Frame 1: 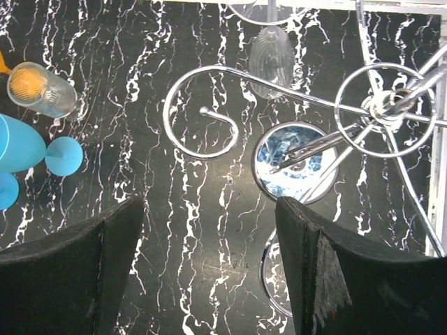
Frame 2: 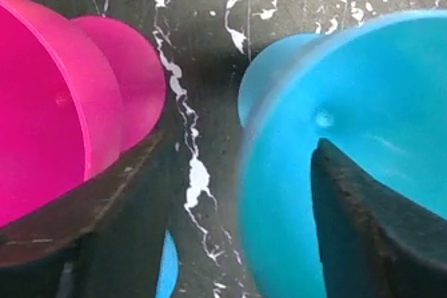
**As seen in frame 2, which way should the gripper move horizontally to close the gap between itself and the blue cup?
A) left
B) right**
B) right

